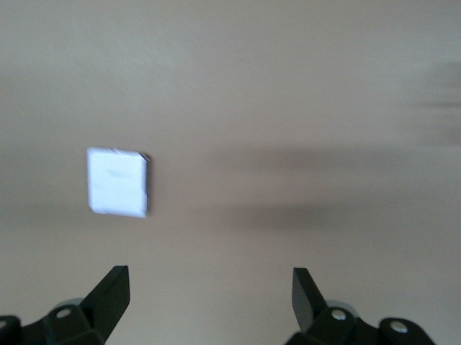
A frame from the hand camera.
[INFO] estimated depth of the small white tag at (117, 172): 0.371 metres.
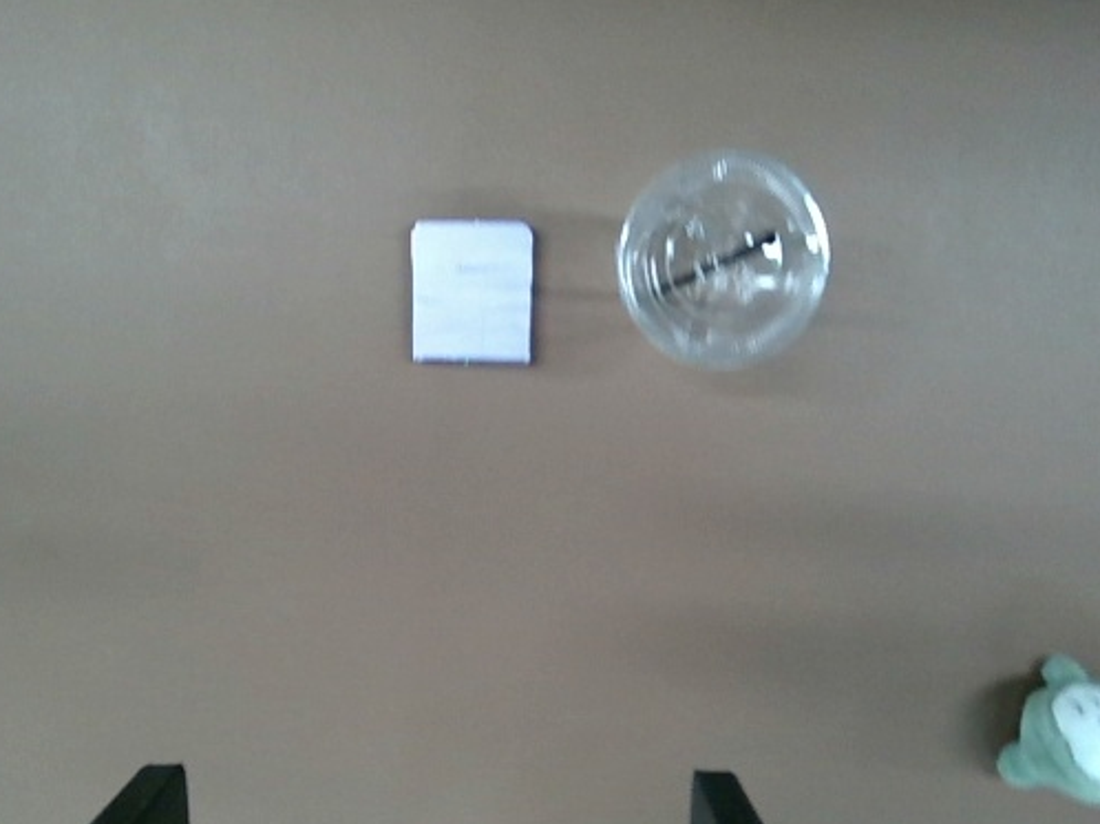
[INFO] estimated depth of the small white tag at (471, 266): 0.537 metres.
